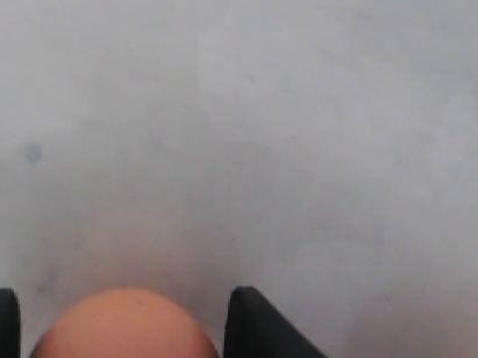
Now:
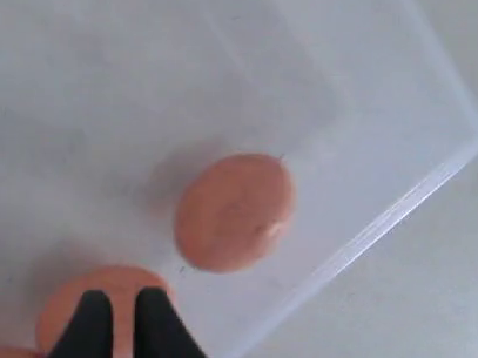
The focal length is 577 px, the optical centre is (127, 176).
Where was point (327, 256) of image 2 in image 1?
out of view
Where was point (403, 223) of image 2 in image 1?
out of view
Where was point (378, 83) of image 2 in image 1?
out of view
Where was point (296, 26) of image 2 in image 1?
out of view
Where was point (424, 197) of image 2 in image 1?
out of view
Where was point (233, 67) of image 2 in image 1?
out of view
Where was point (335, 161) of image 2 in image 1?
out of view
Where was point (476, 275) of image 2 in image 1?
out of view
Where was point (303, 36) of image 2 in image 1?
out of view
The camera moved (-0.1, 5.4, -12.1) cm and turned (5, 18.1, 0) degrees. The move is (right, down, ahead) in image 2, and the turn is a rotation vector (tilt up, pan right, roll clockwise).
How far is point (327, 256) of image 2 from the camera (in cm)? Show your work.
Same point in image 1: out of view, so can't triangulate
Estimated depth ≈ 29.1 cm
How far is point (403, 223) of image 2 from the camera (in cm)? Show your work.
Same point in image 1: out of view, so can't triangulate
Estimated depth ≈ 29.9 cm
